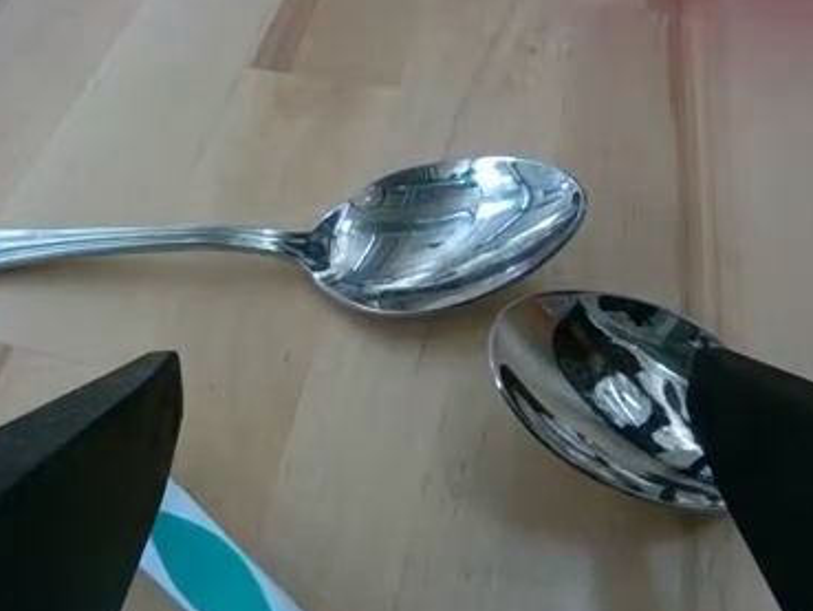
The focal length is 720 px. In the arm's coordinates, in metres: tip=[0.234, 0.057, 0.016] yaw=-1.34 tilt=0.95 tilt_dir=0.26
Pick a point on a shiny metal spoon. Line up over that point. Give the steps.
Shiny metal spoon: pixel (446, 232)
Spot straight below the gripper: (432, 460)
Offset right in the picture ≈ 0.004 m
Offset up in the picture ≈ 0.043 m
Picture right, in the arm's axes = (cos(yaw), sin(yaw)) = (cos(-1.34), sin(-1.34)) = (0.229, -0.973)
Picture up, in the arm's axes = (-sin(yaw), cos(yaw)) = (0.973, 0.229)
Move = offset right × picture right + offset up × picture up = 0.004 × (0.229, -0.973) + 0.043 × (0.973, 0.229) = (0.043, 0.006) m
Goal = tip + move = (0.234, 0.057) + (0.043, 0.006) = (0.277, 0.063) m
Length of the move = √(0.043² + 0.006²) = 0.043 m
Lined up before moving (within 0.02 m)? 0.043 ≥ 0.02, so no
